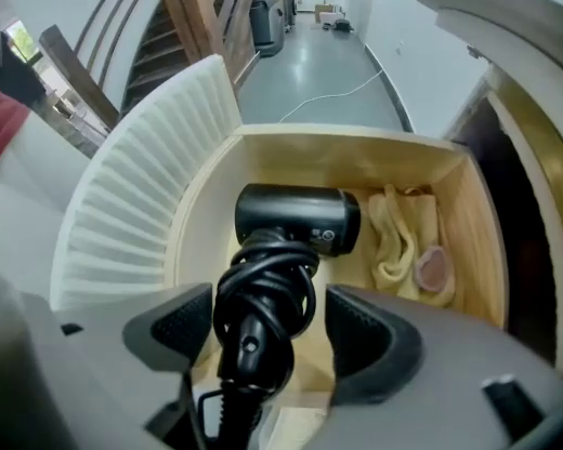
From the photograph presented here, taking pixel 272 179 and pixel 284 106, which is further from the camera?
pixel 284 106

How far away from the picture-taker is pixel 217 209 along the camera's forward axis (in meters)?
0.163

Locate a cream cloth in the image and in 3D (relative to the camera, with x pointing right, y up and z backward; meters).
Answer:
(398, 232), at (0.143, -0.012, -0.181)

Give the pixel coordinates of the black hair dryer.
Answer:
(296, 220)

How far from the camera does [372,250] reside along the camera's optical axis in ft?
0.645

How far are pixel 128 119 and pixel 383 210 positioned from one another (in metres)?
0.268

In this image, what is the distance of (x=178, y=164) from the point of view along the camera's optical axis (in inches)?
4.33

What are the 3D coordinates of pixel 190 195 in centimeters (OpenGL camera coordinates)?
(-7.8, 2.4, -12.5)

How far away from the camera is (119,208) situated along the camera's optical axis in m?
0.073

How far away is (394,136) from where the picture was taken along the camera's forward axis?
13.1cm

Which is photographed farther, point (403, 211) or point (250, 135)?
point (403, 211)

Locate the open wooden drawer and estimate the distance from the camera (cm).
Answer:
(348,151), 15.4 cm

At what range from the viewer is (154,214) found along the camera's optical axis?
0.101 meters

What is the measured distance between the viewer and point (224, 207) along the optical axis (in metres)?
0.176

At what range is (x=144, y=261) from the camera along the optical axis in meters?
0.096

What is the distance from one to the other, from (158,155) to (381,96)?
1.636 m

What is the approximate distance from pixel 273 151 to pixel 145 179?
0.409ft

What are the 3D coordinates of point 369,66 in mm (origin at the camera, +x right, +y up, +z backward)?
(991, 1612, -1153)

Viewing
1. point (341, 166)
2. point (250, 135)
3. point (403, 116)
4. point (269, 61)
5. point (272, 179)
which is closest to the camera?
point (250, 135)

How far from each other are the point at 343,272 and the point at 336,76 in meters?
1.676
